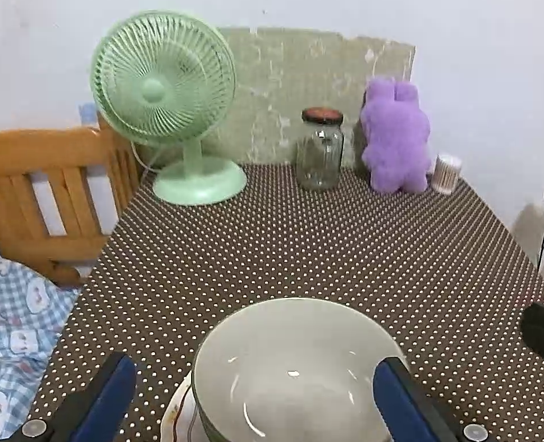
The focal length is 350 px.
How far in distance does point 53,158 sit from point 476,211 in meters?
0.886

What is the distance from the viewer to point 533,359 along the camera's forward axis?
324 millimetres

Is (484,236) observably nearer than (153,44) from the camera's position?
No

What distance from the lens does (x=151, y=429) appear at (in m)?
0.260

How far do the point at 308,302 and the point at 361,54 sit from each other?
55.9cm

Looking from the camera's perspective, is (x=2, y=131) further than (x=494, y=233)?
Yes

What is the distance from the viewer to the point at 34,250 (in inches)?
31.24

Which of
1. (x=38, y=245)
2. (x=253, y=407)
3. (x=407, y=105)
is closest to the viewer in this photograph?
(x=253, y=407)

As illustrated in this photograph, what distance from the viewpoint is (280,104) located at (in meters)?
0.669

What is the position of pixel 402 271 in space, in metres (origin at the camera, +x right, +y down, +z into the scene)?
(0.181, 0.066, 0.458)

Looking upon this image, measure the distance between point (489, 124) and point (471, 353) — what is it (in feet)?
1.916

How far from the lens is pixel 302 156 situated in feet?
1.993

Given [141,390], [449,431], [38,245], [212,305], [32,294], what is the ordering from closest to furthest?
[449,431] < [141,390] < [212,305] < [32,294] < [38,245]

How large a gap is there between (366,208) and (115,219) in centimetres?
56.3

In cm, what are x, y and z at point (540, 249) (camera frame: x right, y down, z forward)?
(67.4, 4.7, 69.0)

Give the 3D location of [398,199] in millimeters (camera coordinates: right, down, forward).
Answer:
(236, -43, 625)

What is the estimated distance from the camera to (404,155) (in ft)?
1.984

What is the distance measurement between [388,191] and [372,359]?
0.483m

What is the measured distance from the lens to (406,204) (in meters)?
0.613

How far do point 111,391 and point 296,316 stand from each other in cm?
16.0

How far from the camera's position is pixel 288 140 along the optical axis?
71.0cm

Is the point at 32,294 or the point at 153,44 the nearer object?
the point at 153,44

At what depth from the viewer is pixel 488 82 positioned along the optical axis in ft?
2.068
